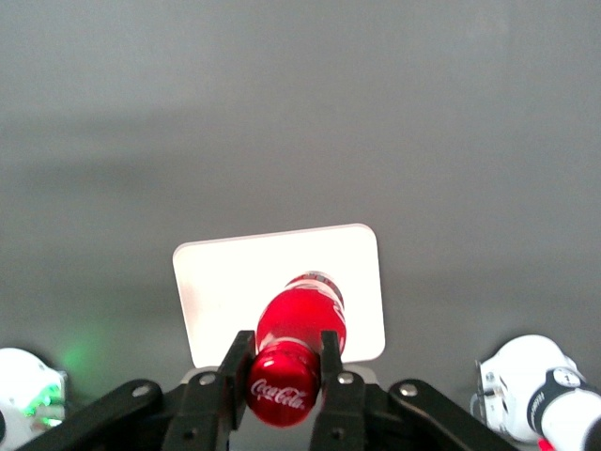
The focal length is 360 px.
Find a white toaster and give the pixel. This image doesn't seem to have a white toaster in it.
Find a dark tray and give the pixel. I can't spot any dark tray.
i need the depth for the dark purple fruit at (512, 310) I don't see any dark purple fruit in this image.
